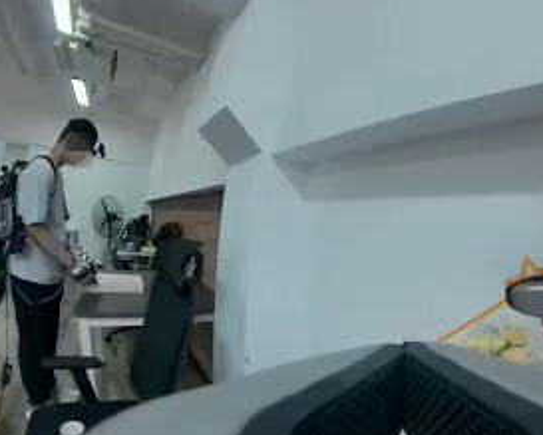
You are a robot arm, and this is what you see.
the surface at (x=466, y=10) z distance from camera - 42.6 cm.
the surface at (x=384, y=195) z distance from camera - 79.5 cm.
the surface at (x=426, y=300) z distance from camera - 63.4 cm.
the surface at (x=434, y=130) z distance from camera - 60.0 cm.
